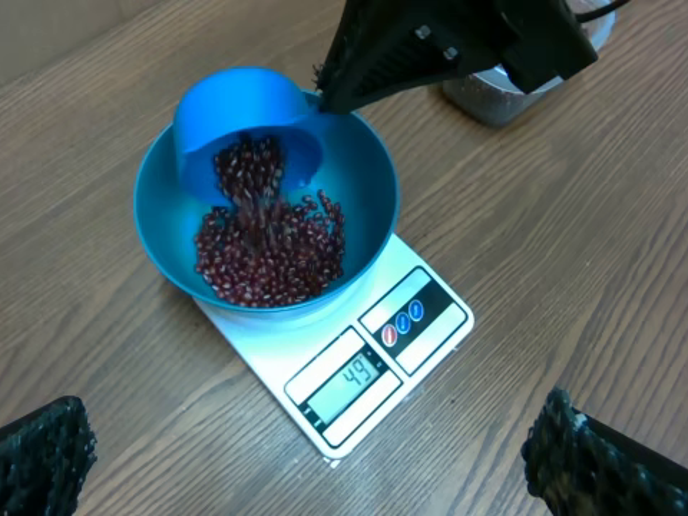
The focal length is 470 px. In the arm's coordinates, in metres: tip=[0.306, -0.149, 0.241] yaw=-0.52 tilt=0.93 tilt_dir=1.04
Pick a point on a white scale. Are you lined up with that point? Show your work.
White scale: at (340, 359)
Spot straight below the gripper: (310, 473)
Error right in the image ≈ 0.020 m
Error up in the image ≈ 0.075 m
Image right, in the arm's axes = (cos(yaw), sin(yaw)) = (cos(-0.52), sin(-0.52)) = (0.868, -0.497)
Image up, in the arm's axes = (-sin(yaw), cos(yaw)) = (0.497, 0.868)
Move = error right · image right + error up · image up = 0.020 · (0.868, -0.497) + 0.075 · (0.497, 0.868) = (0.055, 0.055) m
Goal = tip + move = (0.306, -0.149) + (0.055, 0.055) = (0.361, -0.094) m
Length of the move = √(0.055² + 0.055²) = 0.078 m
Lined up (within 0.02 m)? 0.078 ≥ 0.02, so no
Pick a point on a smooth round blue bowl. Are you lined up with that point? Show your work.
Smooth round blue bowl: at (356, 174)
Spot straight below the gripper: (310, 473)
Error right in the image ≈ 0.029 m
Error up in the image ≈ 0.202 m
Image right, in the arm's axes = (cos(yaw), sin(yaw)) = (cos(-0.52), sin(-0.52)) = (0.868, -0.497)
Image up, in the arm's axes = (-sin(yaw), cos(yaw)) = (0.497, 0.868)
Move = error right · image right + error up · image up = 0.029 · (0.868, -0.497) + 0.202 · (0.497, 0.868) = (0.126, 0.161) m
Goal = tip + move = (0.306, -0.149) + (0.126, 0.161) = (0.432, 0.012) m
Length of the move = √(0.126² + 0.161²) = 0.204 m
Lined up (within 0.02 m)? 0.204 ≥ 0.02, so no
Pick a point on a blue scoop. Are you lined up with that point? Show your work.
Blue scoop: at (245, 99)
Spot straight below the gripper: (310, 473)
Error right in the image ≈ -0.038 m
Error up in the image ≈ 0.166 m
Image right, in the arm's axes = (cos(yaw), sin(yaw)) = (cos(-0.52), sin(-0.52)) = (0.868, -0.497)
Image up, in the arm's axes = (-sin(yaw), cos(yaw)) = (0.497, 0.868)
Move = error right · image right + error up · image up = -0.038 · (0.868, -0.497) + 0.166 · (0.497, 0.868) = (0.050, 0.163) m
Goal = tip + move = (0.306, -0.149) + (0.050, 0.163) = (0.356, 0.014) m
Length of the move = √(0.050² + 0.163²) = 0.170 m
Lined up (within 0.02 m)? 0.170 ≥ 0.02, so no
